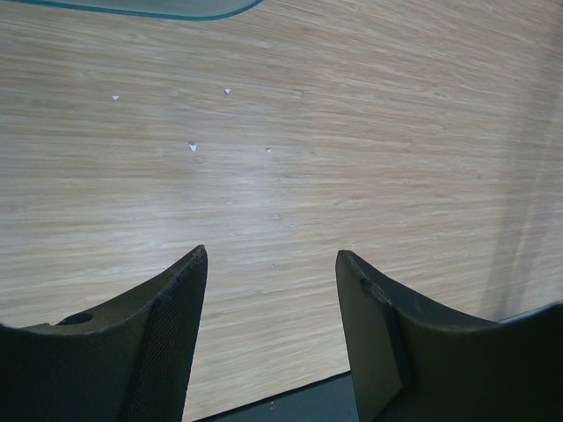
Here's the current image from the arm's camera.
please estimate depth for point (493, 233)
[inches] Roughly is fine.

~20 in

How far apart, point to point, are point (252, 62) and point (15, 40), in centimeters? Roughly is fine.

~15 cm

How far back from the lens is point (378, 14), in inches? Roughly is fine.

~13 in

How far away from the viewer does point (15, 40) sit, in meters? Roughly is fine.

~0.21 m

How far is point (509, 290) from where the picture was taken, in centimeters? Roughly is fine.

~57 cm

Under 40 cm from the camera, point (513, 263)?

no

